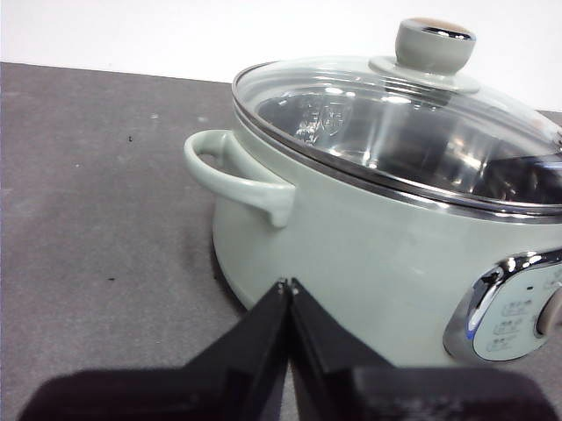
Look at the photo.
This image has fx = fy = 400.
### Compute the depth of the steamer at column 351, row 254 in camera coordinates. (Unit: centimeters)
19.4

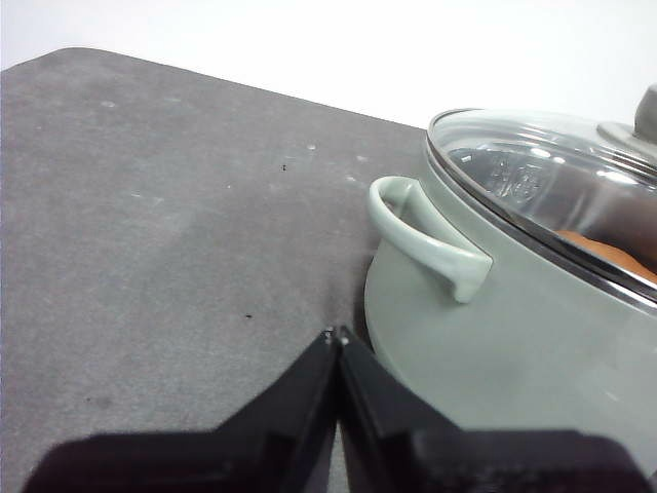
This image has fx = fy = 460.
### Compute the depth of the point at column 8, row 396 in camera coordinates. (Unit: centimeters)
22.3

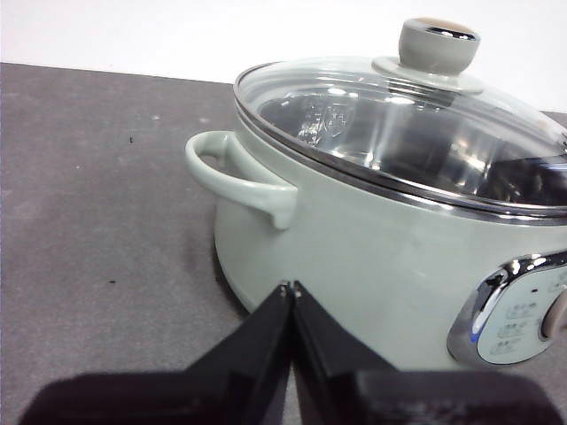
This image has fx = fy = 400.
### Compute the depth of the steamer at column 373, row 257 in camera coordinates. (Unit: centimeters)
19.0

